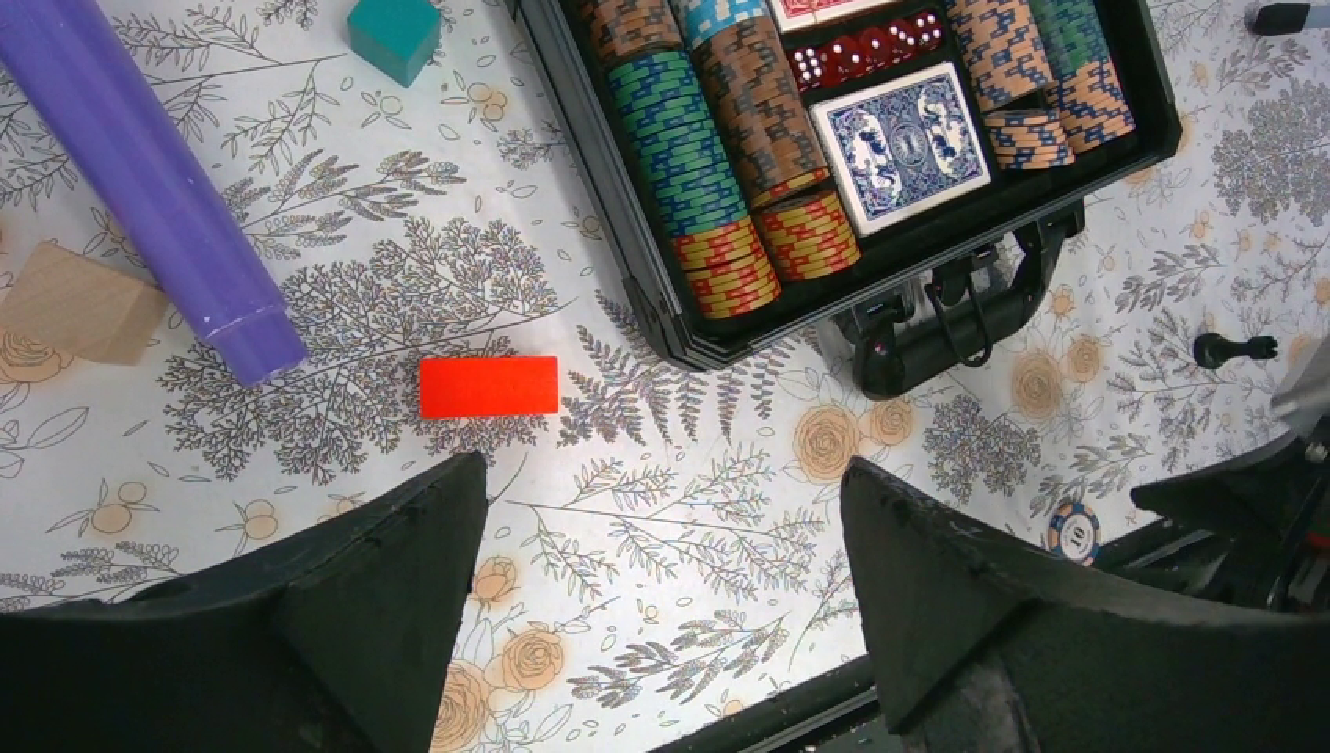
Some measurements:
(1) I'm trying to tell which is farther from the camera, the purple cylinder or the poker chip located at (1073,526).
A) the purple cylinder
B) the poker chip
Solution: B
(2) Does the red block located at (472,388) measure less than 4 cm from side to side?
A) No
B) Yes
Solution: B
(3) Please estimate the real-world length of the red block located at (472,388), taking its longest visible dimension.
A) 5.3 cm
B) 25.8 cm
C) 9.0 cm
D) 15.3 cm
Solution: A
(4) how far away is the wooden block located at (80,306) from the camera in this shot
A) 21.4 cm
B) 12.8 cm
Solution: A
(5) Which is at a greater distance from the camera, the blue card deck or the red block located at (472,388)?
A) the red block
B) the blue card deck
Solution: B
